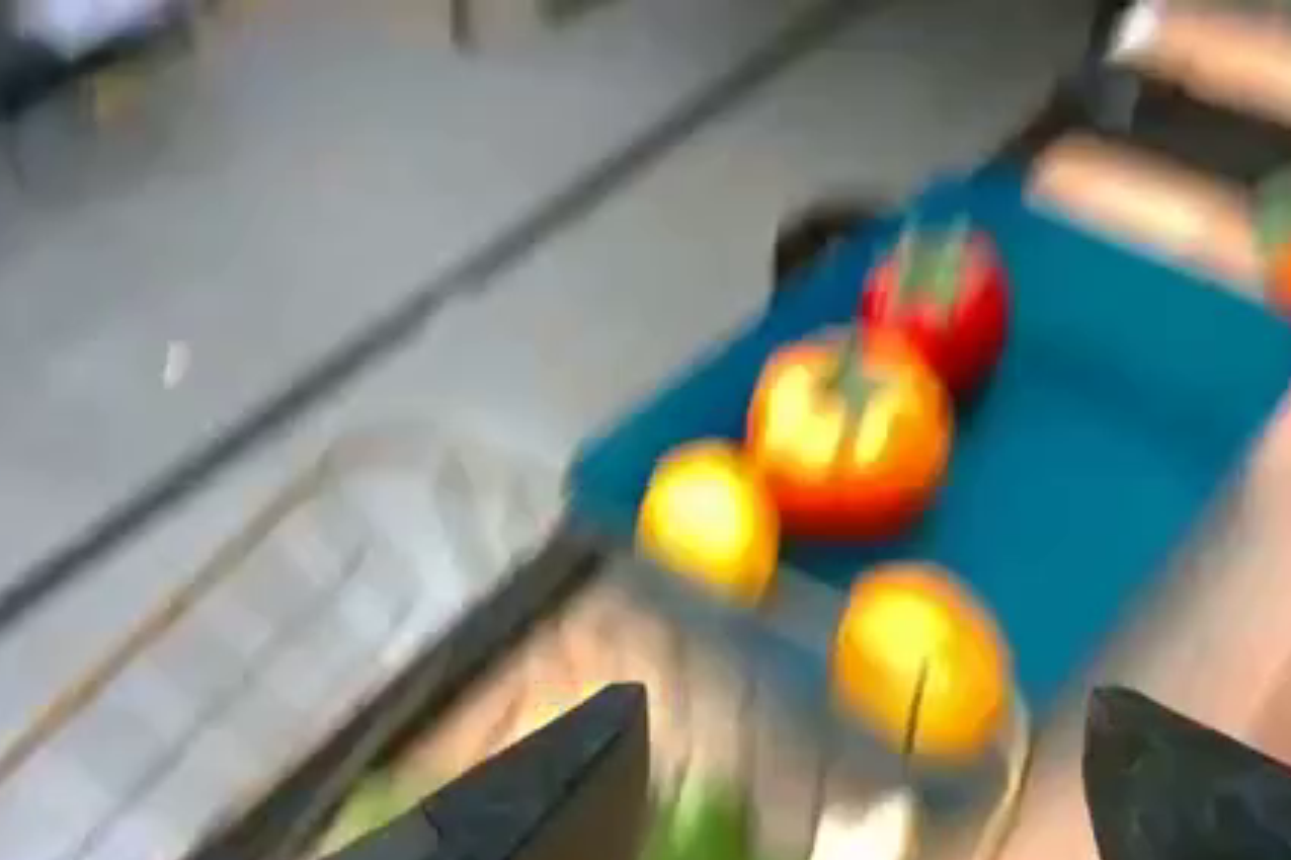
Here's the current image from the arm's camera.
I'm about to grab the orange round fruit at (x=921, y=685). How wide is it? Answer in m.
It's about 0.059m across.
